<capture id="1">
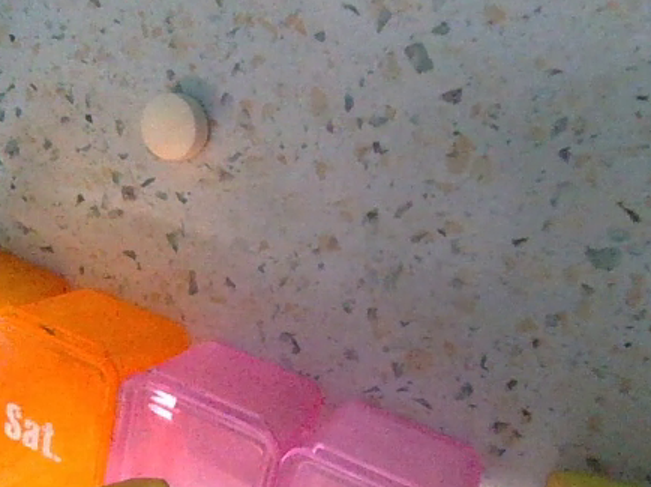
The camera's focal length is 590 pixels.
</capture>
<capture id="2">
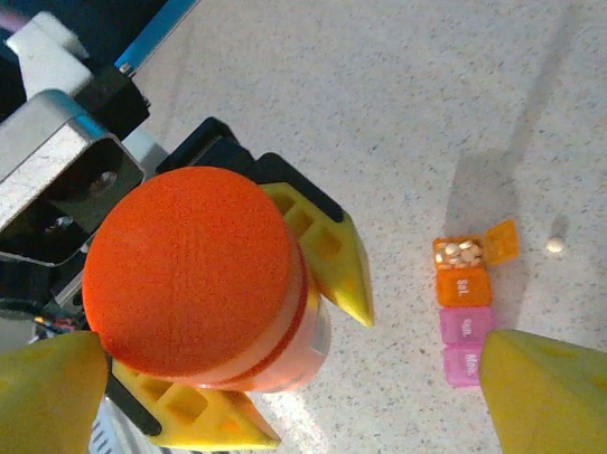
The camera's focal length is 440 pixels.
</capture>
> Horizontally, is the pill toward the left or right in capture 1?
Left.
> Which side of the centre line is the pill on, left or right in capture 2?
Right.
